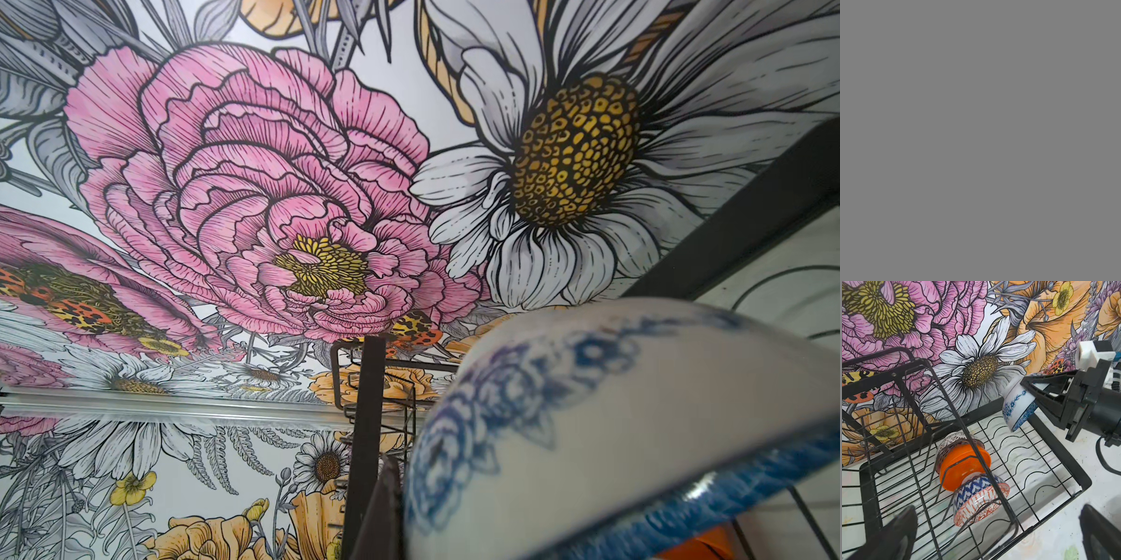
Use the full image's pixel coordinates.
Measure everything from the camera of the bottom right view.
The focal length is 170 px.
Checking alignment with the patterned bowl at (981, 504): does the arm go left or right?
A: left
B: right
A: left
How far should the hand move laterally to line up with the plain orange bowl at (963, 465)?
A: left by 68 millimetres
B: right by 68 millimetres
A: left by 68 millimetres
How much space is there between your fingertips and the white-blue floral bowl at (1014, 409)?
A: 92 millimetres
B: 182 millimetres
B: 182 millimetres
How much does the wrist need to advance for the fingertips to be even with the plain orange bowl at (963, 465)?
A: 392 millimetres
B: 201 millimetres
B: 201 millimetres
